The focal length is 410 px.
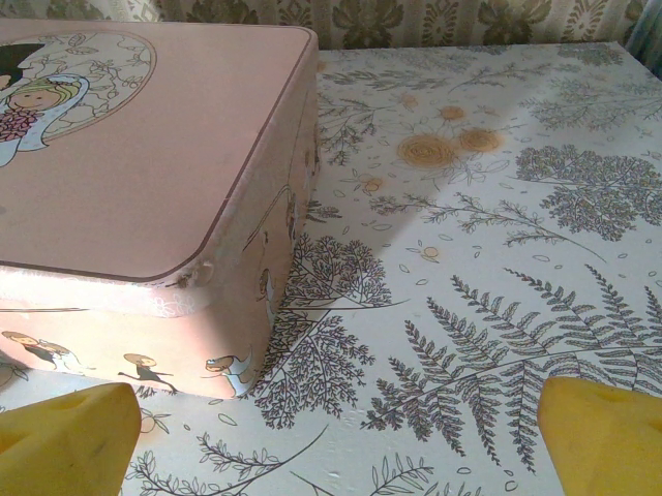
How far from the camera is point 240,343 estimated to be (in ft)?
0.485

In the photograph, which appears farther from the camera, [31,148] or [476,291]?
[476,291]

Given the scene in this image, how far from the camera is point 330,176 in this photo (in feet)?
0.882

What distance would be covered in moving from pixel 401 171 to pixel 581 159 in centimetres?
12.4

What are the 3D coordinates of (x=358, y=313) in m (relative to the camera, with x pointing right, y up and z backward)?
(0.012, -0.032, -0.199)

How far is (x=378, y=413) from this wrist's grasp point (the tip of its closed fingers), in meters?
0.082

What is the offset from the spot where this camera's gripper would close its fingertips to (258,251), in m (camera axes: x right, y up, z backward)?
(-0.030, 0.034, -0.062)

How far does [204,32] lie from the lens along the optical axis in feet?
0.715

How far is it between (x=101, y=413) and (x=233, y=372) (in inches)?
2.97

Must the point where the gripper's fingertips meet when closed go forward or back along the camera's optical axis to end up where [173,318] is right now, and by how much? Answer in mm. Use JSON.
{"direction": "forward", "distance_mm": 26}

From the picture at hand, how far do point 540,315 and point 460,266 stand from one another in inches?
1.78

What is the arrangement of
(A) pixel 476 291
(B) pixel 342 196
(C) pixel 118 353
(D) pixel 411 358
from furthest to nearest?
(B) pixel 342 196 → (A) pixel 476 291 → (D) pixel 411 358 → (C) pixel 118 353

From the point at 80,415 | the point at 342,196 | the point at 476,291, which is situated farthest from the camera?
the point at 342,196

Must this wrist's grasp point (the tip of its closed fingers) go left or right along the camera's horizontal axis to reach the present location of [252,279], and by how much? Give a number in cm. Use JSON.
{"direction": "left", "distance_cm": 3.2}

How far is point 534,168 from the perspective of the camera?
10.55 inches

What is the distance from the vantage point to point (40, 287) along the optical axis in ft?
0.377

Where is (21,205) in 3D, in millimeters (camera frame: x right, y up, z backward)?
(-102, 14, -129)

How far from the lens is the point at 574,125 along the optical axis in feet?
0.988

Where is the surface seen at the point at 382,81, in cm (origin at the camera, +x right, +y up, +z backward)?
(4.2, 14.6, -35.3)

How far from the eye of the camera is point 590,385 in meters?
0.081

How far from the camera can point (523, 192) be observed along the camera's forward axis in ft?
0.829

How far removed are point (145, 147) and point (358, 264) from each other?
118mm

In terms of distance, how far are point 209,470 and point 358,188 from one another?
0.174m

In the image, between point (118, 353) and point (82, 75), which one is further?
point (82, 75)

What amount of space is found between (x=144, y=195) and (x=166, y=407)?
0.095 metres

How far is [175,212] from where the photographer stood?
0.124 metres

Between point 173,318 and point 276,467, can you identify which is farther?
point 276,467
